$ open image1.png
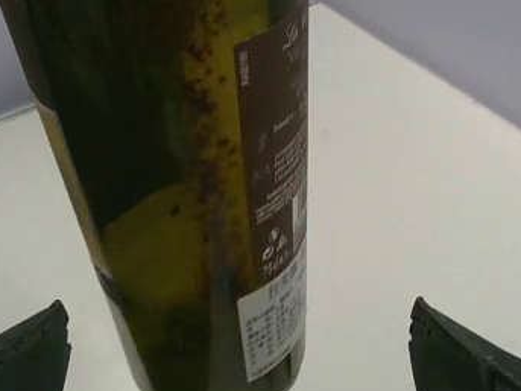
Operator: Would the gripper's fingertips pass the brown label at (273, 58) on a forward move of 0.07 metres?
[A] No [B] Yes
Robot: B
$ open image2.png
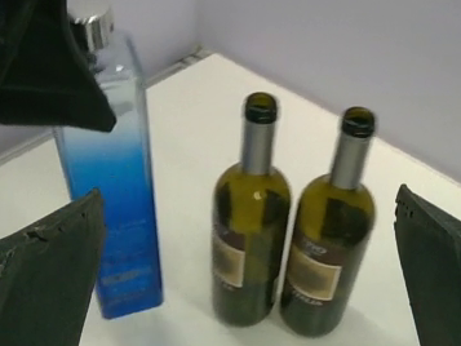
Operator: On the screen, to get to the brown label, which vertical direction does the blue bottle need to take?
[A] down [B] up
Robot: A
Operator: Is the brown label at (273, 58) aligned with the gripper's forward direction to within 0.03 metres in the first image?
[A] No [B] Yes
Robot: A
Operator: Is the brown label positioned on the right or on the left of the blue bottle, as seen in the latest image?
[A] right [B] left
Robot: A
